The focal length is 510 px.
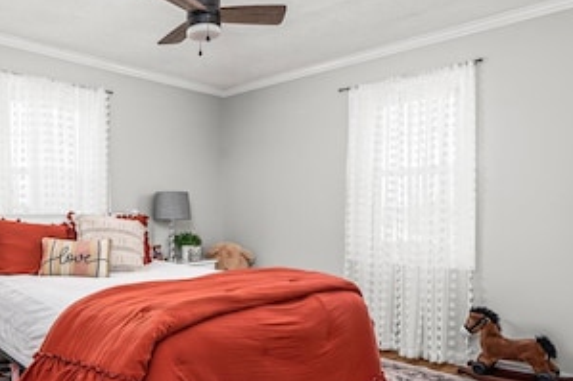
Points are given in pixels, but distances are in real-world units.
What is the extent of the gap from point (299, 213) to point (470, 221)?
61.5 inches

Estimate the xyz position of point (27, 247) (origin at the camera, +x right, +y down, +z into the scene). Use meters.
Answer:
(-1.85, 0.41, 3.34)

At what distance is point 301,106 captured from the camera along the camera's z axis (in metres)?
5.19

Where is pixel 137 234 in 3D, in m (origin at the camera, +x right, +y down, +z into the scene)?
(-1.19, 0.35, 3.85)

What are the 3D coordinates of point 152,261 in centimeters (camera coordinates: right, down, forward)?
(-118, 61, 427)

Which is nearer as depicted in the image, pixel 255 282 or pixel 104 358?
pixel 104 358

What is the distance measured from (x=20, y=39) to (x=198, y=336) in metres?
3.15

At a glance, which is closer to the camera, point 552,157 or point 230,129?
point 552,157

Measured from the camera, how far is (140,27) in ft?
12.4

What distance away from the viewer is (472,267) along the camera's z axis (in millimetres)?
4183

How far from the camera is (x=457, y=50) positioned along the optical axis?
433 cm

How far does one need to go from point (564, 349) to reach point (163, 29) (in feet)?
11.8

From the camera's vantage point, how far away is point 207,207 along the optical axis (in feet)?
18.5

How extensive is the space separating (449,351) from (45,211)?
339 centimetres

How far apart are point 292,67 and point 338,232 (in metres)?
1.65

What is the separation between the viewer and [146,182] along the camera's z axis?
492 centimetres

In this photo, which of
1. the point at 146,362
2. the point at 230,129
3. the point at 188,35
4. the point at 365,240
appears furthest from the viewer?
the point at 230,129

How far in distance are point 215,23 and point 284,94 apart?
2.65m

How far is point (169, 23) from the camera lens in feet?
12.3

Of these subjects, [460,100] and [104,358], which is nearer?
[104,358]

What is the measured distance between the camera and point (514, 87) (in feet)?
13.4

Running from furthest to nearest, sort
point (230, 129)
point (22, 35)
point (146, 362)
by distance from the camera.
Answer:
point (230, 129) > point (22, 35) > point (146, 362)

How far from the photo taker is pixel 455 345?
4253 mm
